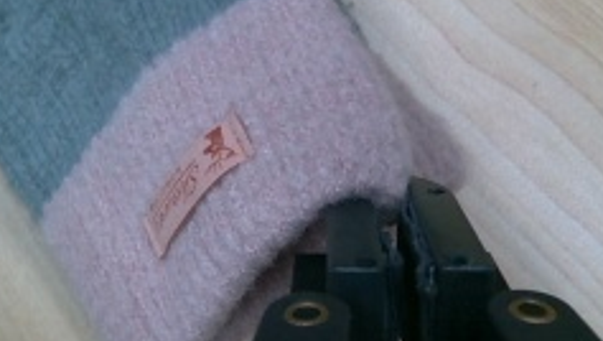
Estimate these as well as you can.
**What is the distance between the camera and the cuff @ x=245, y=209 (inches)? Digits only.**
4.9

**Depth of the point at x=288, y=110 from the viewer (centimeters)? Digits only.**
14.5

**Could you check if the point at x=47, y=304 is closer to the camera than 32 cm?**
yep

